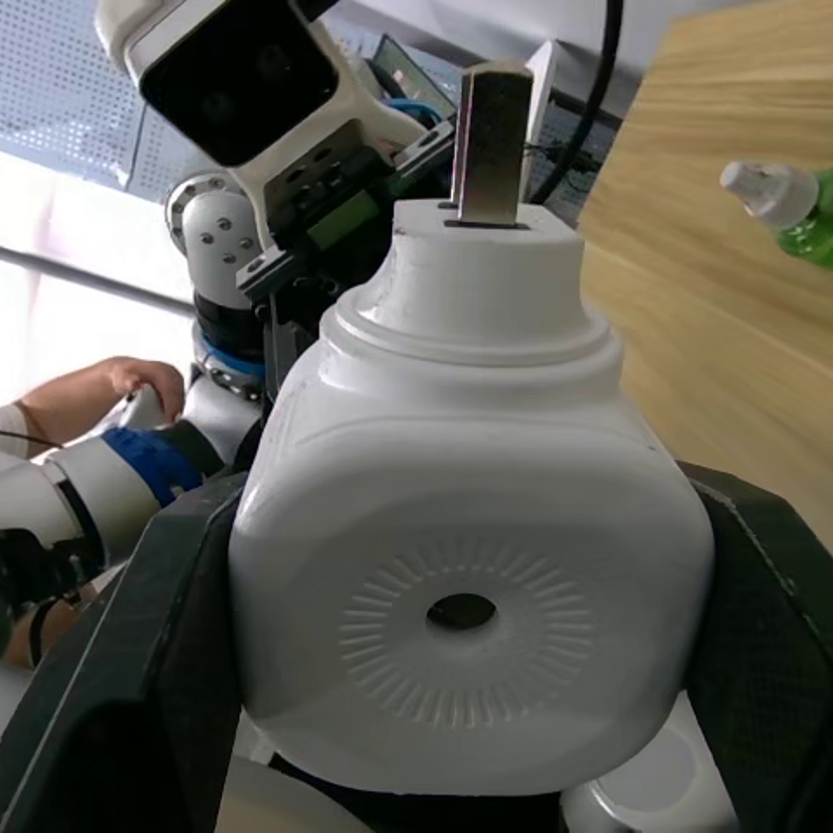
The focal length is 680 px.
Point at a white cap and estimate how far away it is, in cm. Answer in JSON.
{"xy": [780, 195], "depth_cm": 33.4}
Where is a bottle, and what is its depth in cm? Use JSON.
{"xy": [830, 217], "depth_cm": 33.8}
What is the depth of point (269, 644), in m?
0.078
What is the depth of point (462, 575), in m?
0.076
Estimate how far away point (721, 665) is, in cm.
7.8
